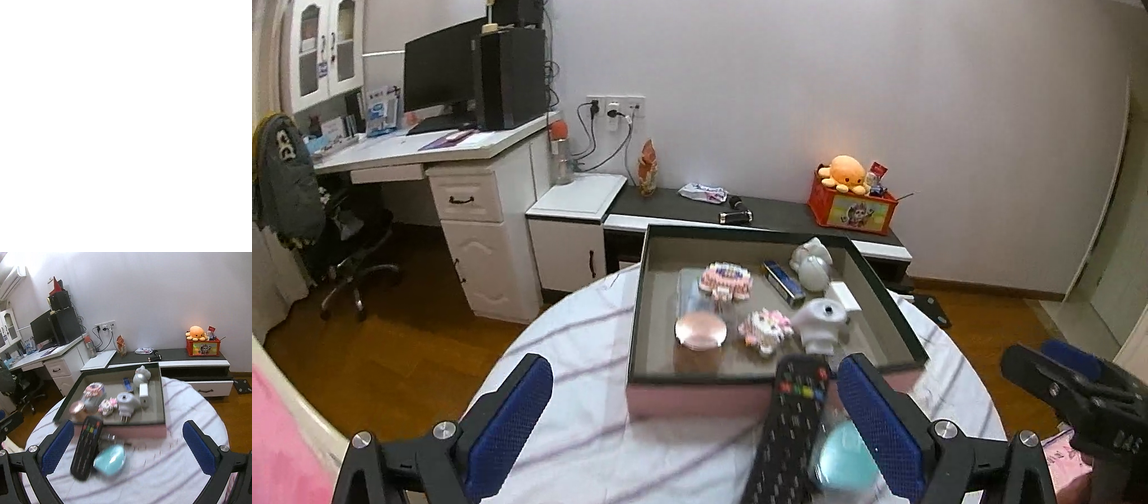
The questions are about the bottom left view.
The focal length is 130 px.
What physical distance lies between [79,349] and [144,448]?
1283 millimetres

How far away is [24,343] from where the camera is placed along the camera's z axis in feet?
5.809

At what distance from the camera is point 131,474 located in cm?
19.7

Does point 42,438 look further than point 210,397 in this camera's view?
No

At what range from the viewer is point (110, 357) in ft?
4.512

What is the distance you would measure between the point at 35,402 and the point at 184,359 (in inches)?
88.54

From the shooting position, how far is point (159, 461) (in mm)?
209

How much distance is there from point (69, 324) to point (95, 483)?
138.9 centimetres

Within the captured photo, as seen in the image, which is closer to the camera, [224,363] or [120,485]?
[120,485]

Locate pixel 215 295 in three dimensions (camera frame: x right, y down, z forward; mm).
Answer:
(880, -838, 861)

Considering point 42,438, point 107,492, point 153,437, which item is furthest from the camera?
point 42,438

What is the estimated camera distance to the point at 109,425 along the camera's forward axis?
0.250 meters

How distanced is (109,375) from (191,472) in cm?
38.7

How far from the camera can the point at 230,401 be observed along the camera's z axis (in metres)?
0.995

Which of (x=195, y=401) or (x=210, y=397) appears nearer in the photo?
(x=195, y=401)

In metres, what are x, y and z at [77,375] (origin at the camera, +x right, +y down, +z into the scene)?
(-0.496, -0.033, 1.269)

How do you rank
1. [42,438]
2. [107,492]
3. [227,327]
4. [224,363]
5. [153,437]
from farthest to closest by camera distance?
[227,327]
[224,363]
[42,438]
[153,437]
[107,492]

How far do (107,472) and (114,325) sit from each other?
1.376 meters

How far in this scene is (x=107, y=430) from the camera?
0.259m

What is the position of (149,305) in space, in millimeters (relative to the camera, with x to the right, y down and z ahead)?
(226, -722, 1134)

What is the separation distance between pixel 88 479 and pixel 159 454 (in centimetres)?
15.7

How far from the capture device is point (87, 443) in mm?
228

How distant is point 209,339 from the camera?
1.026m
